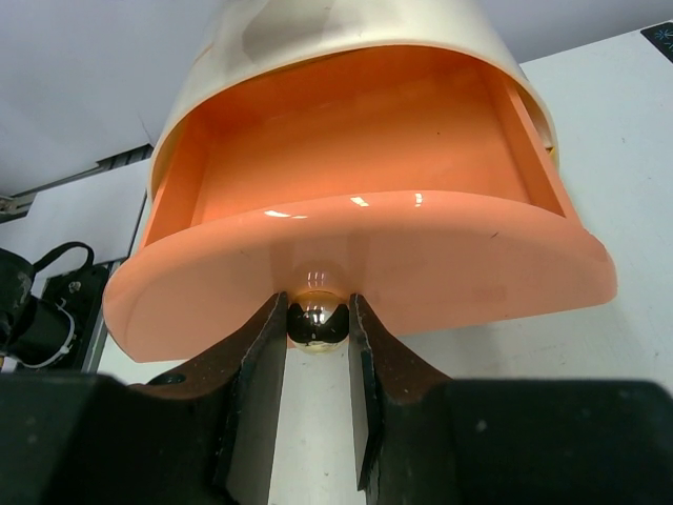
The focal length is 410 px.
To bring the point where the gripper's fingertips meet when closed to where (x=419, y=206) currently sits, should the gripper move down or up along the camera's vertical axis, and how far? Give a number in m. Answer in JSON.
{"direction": "up", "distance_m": 0.031}

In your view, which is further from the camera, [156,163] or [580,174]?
[580,174]

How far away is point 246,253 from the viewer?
0.417 feet

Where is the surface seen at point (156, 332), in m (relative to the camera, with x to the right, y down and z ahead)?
(-0.075, 0.031, 0.171)

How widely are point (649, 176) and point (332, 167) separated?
329 mm

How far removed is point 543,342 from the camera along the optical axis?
0.321 meters

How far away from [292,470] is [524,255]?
270 millimetres

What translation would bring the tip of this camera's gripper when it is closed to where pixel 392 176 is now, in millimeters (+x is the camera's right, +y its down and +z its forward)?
(35, -59, 64)

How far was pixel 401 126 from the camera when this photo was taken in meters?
0.232

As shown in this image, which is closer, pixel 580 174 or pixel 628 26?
pixel 580 174

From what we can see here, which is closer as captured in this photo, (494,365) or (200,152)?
(200,152)

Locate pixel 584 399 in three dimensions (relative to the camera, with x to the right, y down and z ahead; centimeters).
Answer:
(2.0, 1.2, 3.4)

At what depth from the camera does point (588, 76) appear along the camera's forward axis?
18.53 inches

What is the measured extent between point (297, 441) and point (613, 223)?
33.1cm

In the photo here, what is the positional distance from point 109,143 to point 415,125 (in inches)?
22.33

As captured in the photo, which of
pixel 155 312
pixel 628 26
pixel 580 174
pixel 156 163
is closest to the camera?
pixel 155 312

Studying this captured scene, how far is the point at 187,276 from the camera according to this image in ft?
0.449

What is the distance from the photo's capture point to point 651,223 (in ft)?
1.153

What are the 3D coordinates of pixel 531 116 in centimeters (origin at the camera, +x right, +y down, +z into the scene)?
(9.4, -6.9, 19.7)

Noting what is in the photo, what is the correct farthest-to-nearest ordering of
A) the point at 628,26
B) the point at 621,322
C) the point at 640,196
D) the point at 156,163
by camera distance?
1. the point at 628,26
2. the point at 640,196
3. the point at 621,322
4. the point at 156,163

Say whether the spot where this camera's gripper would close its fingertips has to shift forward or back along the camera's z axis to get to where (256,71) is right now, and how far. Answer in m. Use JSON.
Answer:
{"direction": "forward", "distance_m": 0.018}

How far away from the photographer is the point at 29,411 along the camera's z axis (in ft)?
0.107

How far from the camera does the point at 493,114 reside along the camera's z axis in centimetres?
21.6

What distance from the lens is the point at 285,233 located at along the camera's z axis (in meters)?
0.120

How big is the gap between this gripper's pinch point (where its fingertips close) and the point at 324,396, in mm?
220

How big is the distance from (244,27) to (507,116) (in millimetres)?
135

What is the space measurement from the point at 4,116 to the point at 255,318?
675mm
